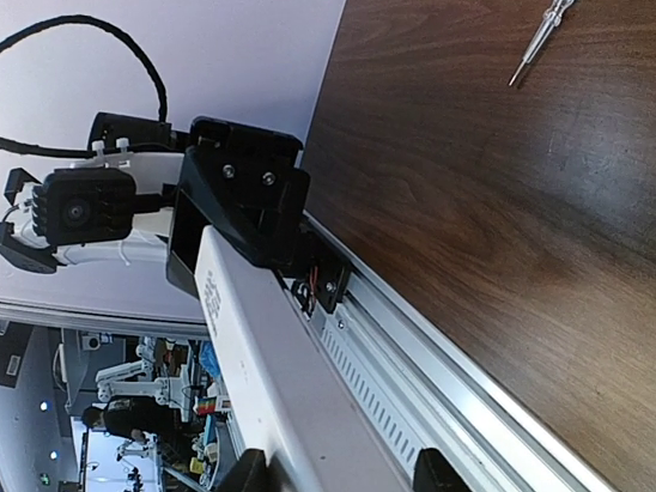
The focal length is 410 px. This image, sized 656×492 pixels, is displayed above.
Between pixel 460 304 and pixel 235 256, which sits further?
pixel 460 304

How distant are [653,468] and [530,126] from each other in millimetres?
232

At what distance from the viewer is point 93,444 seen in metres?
3.216

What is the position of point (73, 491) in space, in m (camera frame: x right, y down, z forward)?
(-2.684, 2.547, 3.136)

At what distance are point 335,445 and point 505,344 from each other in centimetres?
21.0

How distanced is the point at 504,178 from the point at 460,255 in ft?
0.232

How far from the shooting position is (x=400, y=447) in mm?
336

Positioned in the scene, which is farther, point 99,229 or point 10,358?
point 10,358

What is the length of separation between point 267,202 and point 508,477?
23.8 centimetres

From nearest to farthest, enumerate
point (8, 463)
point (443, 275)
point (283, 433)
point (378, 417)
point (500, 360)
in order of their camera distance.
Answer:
point (283, 433) → point (500, 360) → point (443, 275) → point (378, 417) → point (8, 463)

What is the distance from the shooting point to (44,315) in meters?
0.620

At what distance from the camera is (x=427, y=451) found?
3.42 inches

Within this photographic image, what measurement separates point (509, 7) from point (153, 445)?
3.991 meters

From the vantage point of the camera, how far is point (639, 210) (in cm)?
17.8

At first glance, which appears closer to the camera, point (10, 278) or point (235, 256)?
point (235, 256)

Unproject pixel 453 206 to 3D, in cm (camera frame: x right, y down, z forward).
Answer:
(10.3, -3.3, 32.3)

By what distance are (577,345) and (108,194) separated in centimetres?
27.2

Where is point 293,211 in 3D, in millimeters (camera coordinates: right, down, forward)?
(-17, -17, 199)

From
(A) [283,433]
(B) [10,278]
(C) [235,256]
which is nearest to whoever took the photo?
(A) [283,433]

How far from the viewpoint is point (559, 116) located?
23.2cm

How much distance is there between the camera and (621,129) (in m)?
0.189

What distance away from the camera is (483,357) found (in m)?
0.273

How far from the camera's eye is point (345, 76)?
0.542 metres
